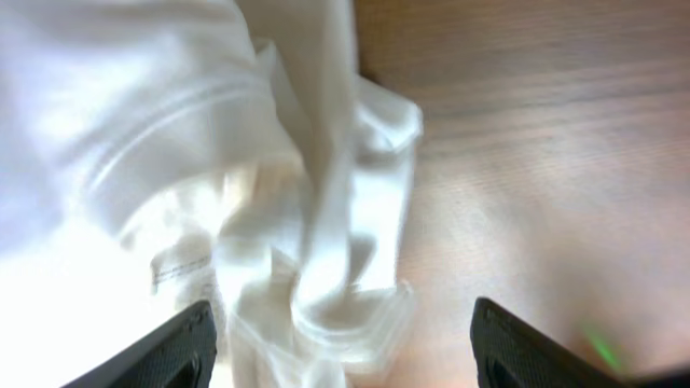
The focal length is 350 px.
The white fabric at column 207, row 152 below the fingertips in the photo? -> no
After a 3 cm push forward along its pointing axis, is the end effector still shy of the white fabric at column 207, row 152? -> yes
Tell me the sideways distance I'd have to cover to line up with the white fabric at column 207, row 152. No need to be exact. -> left: 6 cm
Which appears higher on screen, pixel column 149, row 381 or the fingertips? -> the fingertips
